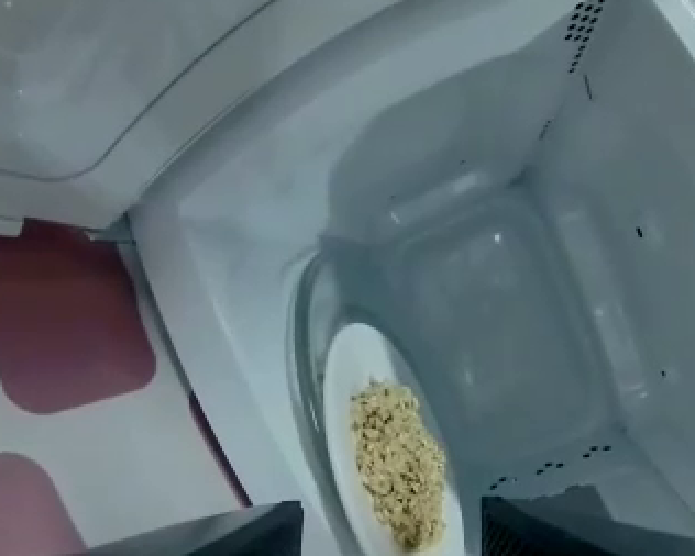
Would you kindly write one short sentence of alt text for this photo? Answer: A white dish of oat-like flakes sits inside an open microwave with a pale interior.
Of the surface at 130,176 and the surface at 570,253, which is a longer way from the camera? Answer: surface at 570,253
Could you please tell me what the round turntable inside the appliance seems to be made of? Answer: Clear glass
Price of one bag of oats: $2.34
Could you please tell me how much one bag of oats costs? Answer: $2.34
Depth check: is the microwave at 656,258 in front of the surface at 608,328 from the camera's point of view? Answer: Yes
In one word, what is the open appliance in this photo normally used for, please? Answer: Heating
